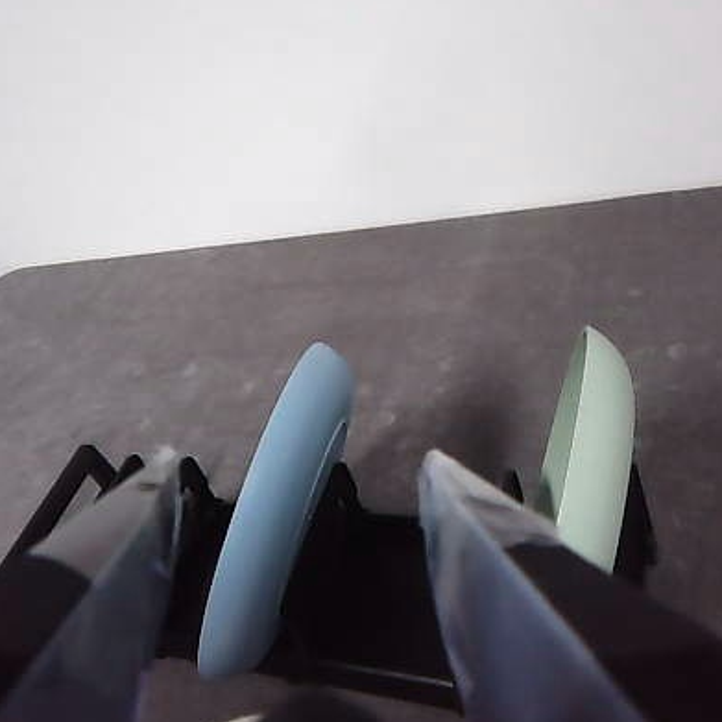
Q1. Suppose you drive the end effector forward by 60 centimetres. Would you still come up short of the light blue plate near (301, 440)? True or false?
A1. False

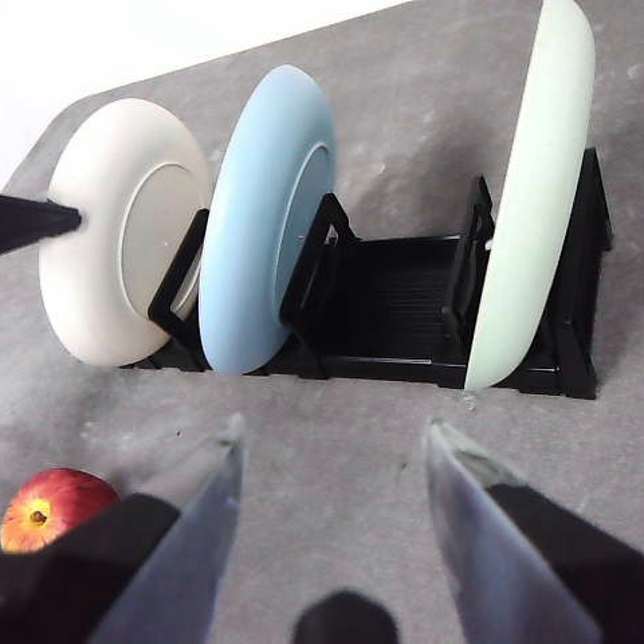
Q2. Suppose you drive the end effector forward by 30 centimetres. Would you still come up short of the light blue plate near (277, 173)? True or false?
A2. False

